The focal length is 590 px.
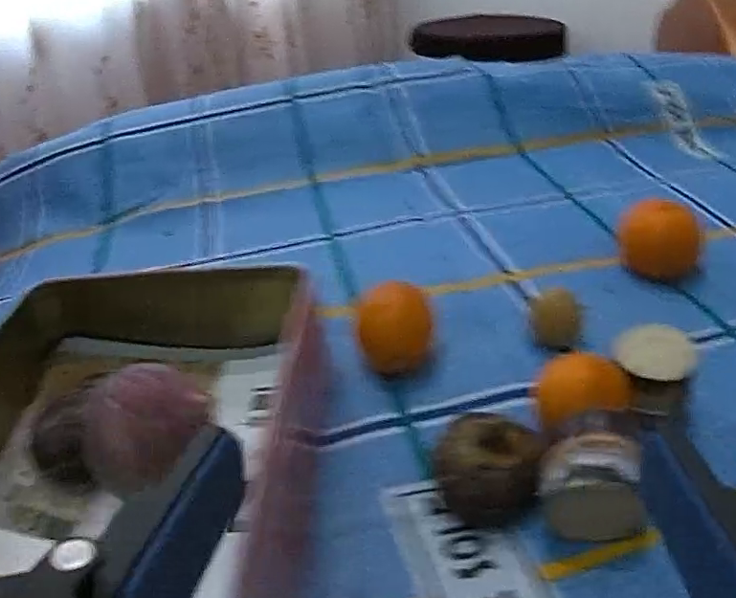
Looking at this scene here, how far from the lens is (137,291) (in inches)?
10.06

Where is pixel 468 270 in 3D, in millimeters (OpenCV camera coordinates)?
(53, -15, 304)

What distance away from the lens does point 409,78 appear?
1.457 ft

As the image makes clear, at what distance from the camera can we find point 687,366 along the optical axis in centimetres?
18.6

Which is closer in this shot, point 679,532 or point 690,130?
point 679,532

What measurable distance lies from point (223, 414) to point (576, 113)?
360 millimetres

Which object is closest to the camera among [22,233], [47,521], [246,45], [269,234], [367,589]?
[367,589]

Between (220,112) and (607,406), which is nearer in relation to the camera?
(607,406)

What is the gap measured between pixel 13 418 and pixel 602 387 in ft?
0.83

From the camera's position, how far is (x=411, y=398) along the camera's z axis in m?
0.23

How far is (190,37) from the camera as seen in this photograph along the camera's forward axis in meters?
1.30

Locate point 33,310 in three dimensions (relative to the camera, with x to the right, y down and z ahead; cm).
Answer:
(-16.6, 0.7, 25.5)

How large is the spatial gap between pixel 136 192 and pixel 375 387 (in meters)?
0.27

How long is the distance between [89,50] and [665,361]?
4.186 feet

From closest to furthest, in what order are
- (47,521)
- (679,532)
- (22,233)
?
(679,532)
(47,521)
(22,233)

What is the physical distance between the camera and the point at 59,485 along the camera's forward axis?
20.7cm

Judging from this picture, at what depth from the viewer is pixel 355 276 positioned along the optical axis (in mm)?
313

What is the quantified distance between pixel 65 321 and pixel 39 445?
0.09 meters

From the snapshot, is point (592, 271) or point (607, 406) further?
point (592, 271)

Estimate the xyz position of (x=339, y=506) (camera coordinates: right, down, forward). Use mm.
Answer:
(-11, 72, 193)

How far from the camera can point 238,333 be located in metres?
0.26

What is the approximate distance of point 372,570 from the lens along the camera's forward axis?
17.1 centimetres

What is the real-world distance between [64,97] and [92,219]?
0.88m
